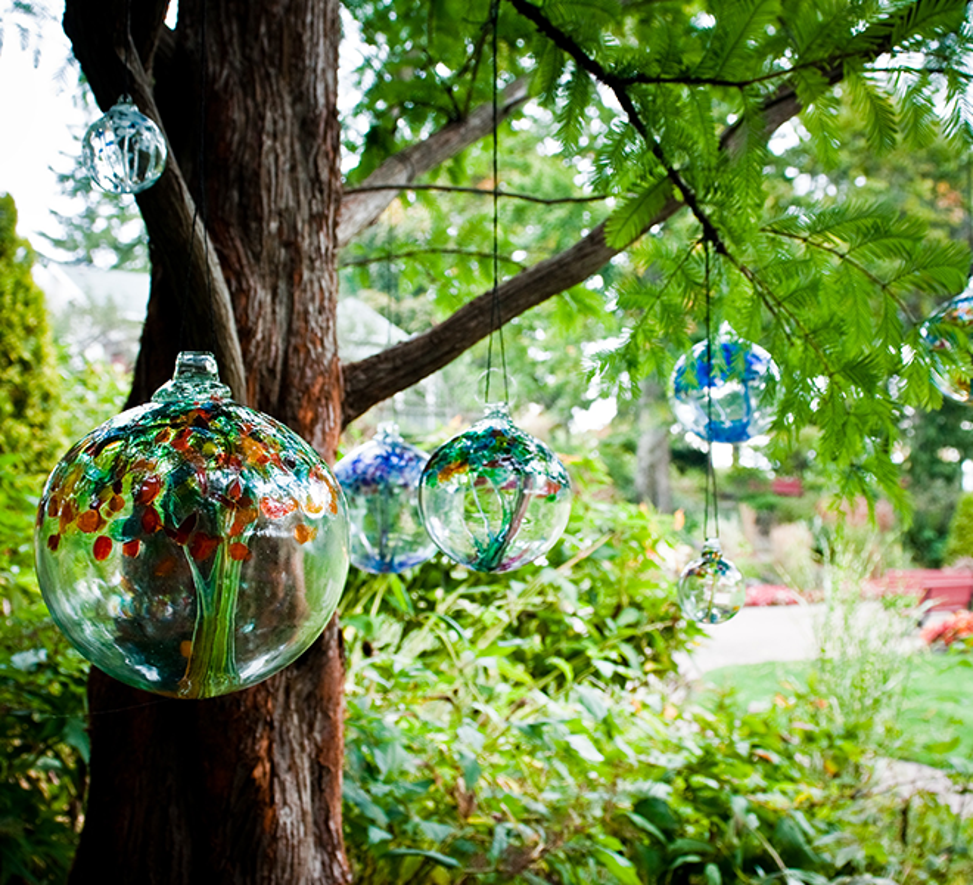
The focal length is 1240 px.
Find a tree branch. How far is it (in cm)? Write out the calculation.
Pixel: (475, 322)
Opposite edges: (345, 398), (675, 201)
Apparent size = √((675 − 345)² + (398 − 201)²) = 384 px
Physical size ≈ 43.3 cm
Distance = focal length × physical size ÷ apparent size = 1240 × 43.3 ÷ 384 = 139.8 cm
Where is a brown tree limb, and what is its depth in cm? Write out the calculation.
Pixel: (419, 162)
Opposite edges: (338, 224), (527, 84)
Apparent size = √((527 − 338)² + (224 − 84)²) = 235 px
Physical size ≈ 32.2 cm
Distance = focal length × physical size ÷ apparent size = 1240 × 32.2 ÷ 235 = 169.9 cm
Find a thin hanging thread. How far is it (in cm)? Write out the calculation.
Pixel: (709, 407)
Opposite edges: (706, 239), (706, 537)
Apparent size = 537 − 239 = 298 px
Physical size ≈ 32.0 cm
Distance = focal length × physical size ÷ apparent size = 1240 × 32.0 ÷ 298 = 133.2 cm
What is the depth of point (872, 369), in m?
1.218
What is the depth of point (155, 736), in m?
1.271
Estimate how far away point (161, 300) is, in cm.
133.8
